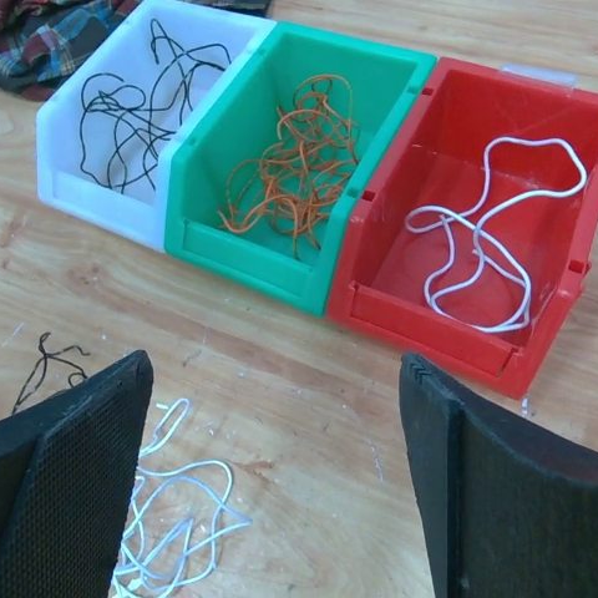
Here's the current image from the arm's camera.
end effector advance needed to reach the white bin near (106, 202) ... 21 centimeters.
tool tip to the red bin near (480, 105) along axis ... 24 centimeters.
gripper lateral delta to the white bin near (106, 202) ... 13 centimeters to the left.
